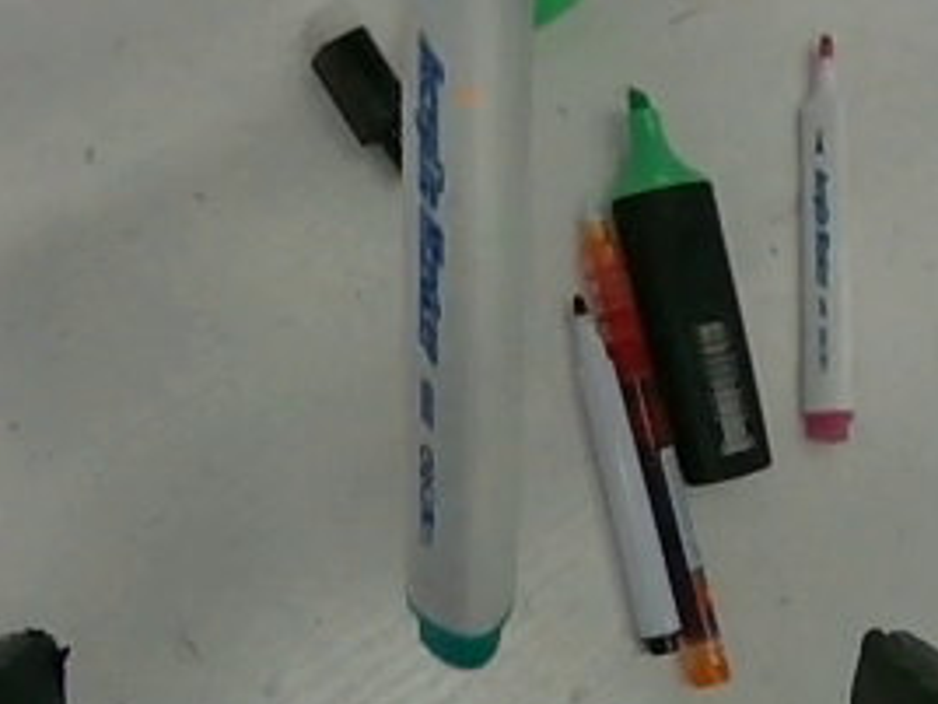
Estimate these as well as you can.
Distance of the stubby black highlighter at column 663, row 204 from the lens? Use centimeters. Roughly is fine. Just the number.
33
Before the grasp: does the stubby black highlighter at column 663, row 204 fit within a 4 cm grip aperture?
yes
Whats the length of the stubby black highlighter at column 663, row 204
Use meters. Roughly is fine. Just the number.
0.10
